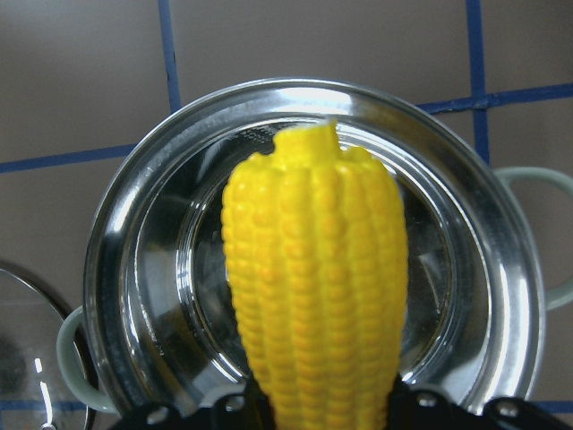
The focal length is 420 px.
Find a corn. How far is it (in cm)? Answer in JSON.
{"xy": [315, 244], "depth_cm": 10.8}
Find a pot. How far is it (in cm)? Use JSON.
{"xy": [156, 313], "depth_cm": 26.9}
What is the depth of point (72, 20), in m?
0.374
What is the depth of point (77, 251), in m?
0.396
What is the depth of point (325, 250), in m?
0.109
